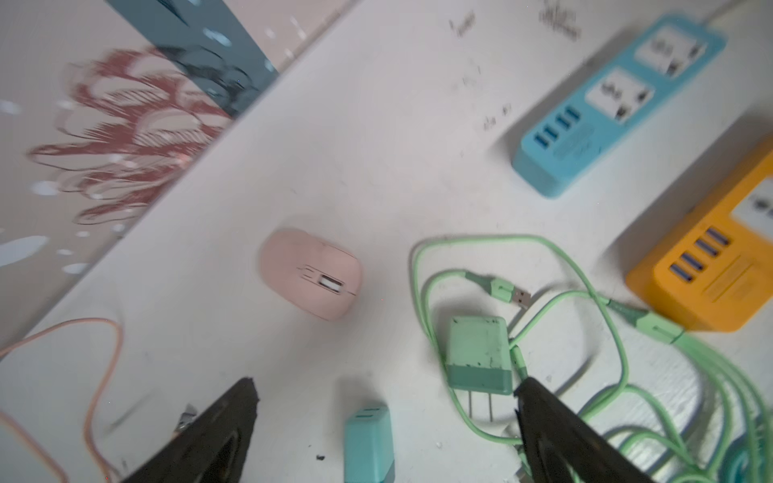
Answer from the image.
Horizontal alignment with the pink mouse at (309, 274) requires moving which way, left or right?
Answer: It's left for the pink mouse at (309, 274).
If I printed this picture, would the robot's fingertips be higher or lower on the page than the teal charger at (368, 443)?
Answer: In the picture, the robot's fingertips appear higher than the teal charger at (368, 443).
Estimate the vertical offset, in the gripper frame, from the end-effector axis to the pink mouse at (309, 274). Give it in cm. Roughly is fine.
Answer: The up/down offset of the pink mouse at (309, 274) from the tool axis, in the tool frame, is 4 centimeters down.
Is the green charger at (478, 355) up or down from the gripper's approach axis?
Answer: Move down.
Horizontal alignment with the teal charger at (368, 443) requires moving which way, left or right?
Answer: It's left for the teal charger at (368, 443).
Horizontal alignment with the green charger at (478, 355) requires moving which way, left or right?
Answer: It's right for the green charger at (478, 355).
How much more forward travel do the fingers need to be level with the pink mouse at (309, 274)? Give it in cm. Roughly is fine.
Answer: Approx. 13 centimeters.
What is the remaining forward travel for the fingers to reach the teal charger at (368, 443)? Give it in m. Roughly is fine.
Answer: 0.04 meters or so.
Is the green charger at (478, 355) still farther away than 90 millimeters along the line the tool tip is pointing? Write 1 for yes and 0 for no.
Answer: 0
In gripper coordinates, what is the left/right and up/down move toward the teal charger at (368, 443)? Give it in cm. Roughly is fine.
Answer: It's 1 centimeter left and 11 centimeters down in the gripper's frame.
